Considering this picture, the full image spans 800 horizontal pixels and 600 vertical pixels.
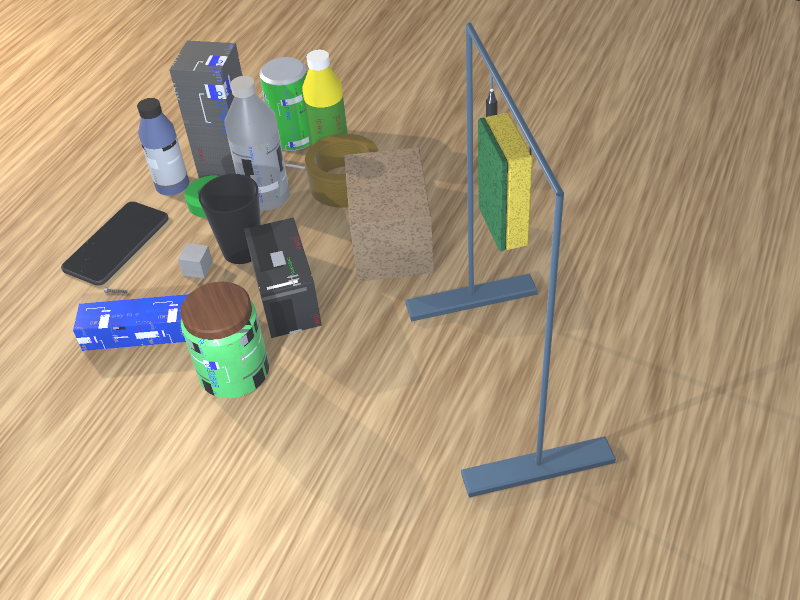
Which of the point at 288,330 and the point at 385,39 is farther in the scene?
the point at 385,39

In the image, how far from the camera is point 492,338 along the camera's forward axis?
1.15 metres

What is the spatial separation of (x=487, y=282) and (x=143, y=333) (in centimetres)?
42.2

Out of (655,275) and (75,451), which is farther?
(655,275)

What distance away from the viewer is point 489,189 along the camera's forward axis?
85.5 cm

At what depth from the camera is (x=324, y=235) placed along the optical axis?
1.29 metres

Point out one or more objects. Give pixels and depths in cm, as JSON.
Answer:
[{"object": "bottle", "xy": [161, 149], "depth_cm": 130.7}, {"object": "sponge", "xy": [504, 181], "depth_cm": 81.0}]

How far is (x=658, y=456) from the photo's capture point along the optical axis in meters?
1.02

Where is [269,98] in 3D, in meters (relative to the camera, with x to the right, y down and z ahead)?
(-0.183, -0.283, 1.355)

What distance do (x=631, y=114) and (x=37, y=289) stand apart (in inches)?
34.34

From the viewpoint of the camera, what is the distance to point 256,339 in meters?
1.07

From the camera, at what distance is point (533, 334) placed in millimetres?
1149

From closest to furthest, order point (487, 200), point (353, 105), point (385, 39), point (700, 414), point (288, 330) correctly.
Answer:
1. point (487, 200)
2. point (700, 414)
3. point (288, 330)
4. point (353, 105)
5. point (385, 39)

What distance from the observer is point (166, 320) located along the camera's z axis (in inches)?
45.14

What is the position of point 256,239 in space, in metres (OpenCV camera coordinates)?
(-0.175, -0.074, 1.176)

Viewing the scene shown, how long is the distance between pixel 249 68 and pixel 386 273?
1.787 feet

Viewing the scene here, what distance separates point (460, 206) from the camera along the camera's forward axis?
1.31 meters

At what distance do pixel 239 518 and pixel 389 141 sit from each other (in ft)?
2.10
